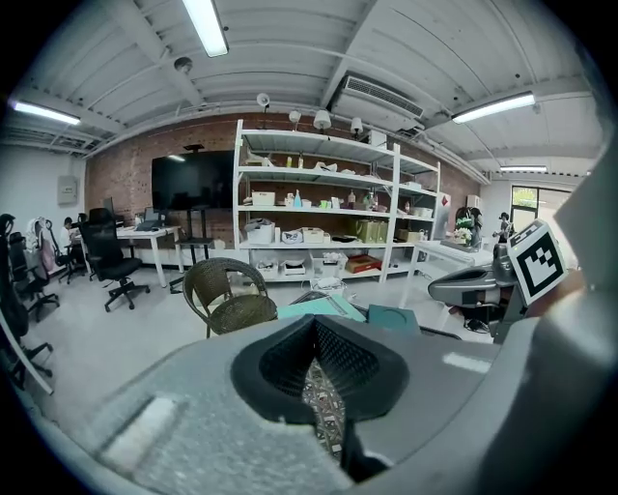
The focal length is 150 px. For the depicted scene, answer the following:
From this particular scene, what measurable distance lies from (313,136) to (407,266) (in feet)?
7.777

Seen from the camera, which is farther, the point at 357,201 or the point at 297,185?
the point at 357,201

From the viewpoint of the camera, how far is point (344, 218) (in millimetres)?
2308

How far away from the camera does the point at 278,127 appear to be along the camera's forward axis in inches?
72.14

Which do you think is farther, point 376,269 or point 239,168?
point 376,269

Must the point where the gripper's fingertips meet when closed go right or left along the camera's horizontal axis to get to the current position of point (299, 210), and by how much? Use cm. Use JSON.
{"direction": "left", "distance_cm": 13.3}

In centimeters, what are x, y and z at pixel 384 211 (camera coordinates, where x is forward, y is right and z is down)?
(194.9, 105.8, -47.0)

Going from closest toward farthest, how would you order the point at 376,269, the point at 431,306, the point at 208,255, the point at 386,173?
the point at 431,306
the point at 208,255
the point at 376,269
the point at 386,173

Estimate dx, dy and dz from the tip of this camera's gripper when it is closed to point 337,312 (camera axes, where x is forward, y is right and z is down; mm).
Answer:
(340, 78, 173)

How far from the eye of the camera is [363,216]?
2220mm

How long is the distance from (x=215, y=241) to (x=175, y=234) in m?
0.657

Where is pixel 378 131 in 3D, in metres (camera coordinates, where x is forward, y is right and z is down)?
(1.992, 1.135, -1.921)

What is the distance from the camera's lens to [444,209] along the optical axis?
2045 mm

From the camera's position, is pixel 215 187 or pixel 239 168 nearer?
pixel 239 168

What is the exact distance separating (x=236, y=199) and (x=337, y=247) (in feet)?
4.167

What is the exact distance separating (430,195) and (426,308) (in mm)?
1877

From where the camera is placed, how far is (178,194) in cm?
135.5

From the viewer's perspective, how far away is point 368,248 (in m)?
2.501

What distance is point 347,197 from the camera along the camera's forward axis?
226.0 cm

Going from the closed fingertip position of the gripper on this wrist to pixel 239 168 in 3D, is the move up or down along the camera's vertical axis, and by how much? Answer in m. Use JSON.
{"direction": "up", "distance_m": 0.833}

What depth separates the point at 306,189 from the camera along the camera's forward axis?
210.3 centimetres

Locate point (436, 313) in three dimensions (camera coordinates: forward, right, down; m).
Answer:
(1.269, 1.435, 0.799)

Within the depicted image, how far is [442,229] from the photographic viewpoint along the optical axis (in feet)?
7.079

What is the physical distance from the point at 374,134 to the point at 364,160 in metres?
0.558

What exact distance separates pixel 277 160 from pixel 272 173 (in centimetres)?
56.3

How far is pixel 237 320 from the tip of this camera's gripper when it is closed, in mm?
890

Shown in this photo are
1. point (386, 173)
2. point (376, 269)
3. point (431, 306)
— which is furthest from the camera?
point (386, 173)
